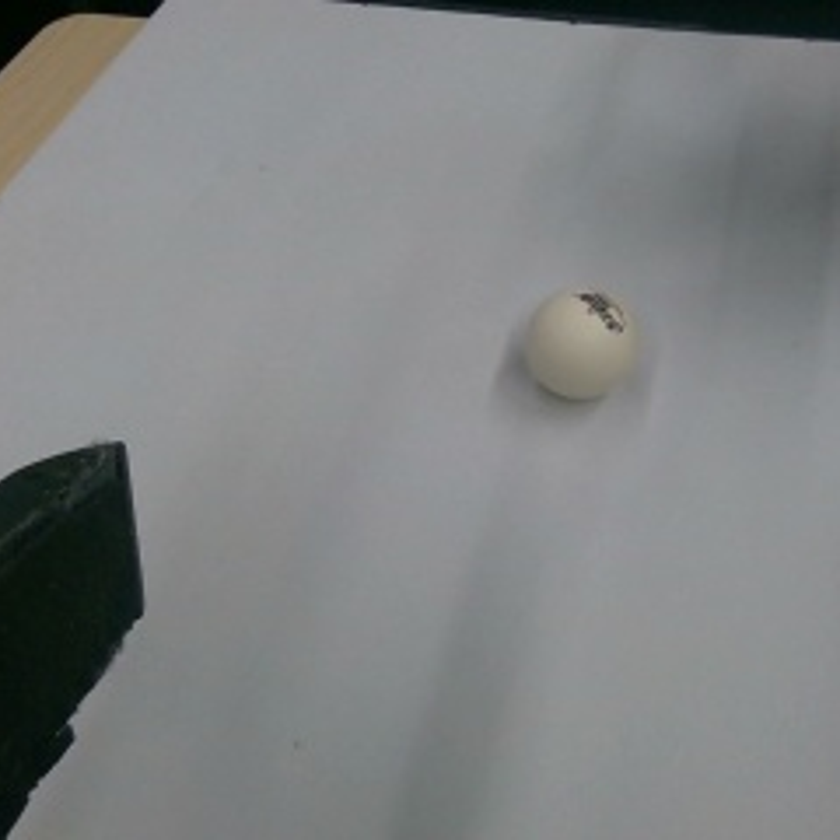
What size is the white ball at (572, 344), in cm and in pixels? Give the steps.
Actual span ~ 3.8 cm
Edge pixels: (526, 344), (635, 344)
Span in pixels = 635 - 526 = 109 px
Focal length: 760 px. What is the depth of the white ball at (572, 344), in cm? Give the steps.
Distance from the camera = focal length * actual span / span in pixels = 760 * 3.8 / 109 = 26.5 cm
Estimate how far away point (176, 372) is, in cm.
31.6
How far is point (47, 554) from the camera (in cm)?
6.9
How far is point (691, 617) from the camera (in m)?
0.244
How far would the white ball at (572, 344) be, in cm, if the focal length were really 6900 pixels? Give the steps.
Distance from the camera = focal length * actual span / span in pixels = 6900 * 3.8 / 109 = 240.6 cm
